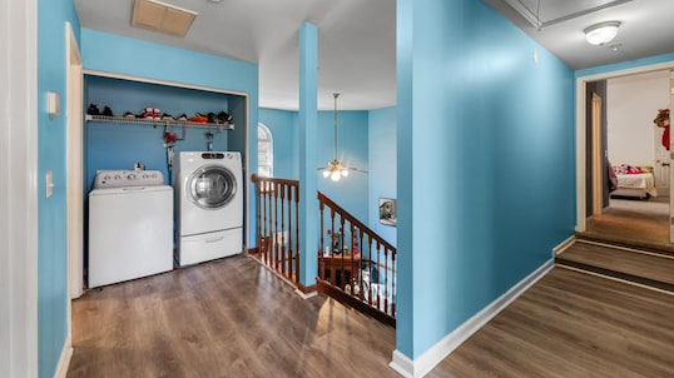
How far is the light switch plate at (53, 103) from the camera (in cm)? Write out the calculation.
Edge pixels: (52, 91), (52, 116)
Physical size ≈ 12.2 cm
Size in the image = 116 − 91 = 25 px
Focal length ≈ 290 px
Depth = focal length × physical size ÷ size in the image = 290 × 12.2 ÷ 25 = 141.5 cm
